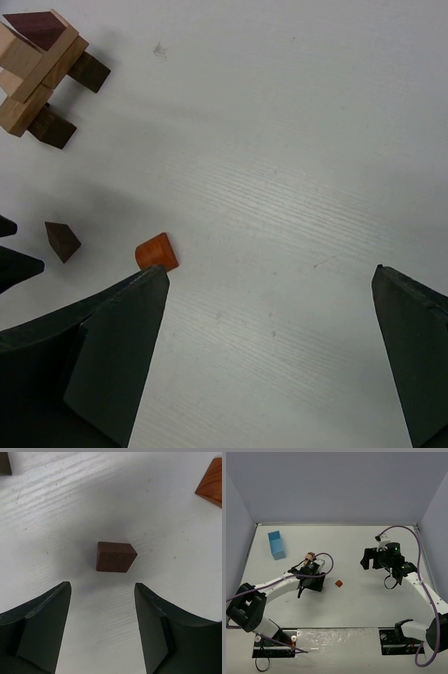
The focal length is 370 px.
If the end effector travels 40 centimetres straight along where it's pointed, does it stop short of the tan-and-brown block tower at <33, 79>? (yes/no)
no
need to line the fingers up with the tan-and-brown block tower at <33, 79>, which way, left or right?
left
